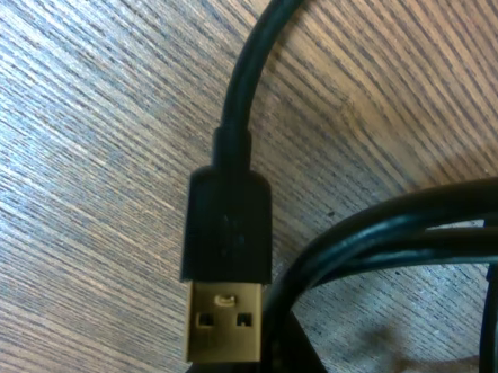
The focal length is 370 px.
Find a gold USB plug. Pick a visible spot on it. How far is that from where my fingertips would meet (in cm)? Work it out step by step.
Where the fingertips would meet: at (259, 320), depth ≈ 9.5 cm
Gold USB plug: at (223, 302), depth ≈ 6.5 cm
Ahead = object depth - fingertip depth = 6.5 - 9.5 = -3.0 cm
Right of the fingertips ≈ -0.6 cm
Down from the fingertips ≈ -1.4 cm
Total distance = √(ahead² + right² + down²) = √((-3.0)² + (-0.6)² + (-1.4)²) = 3.4 cm
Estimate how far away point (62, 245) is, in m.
0.10
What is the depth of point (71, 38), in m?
0.08
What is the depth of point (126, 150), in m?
0.09
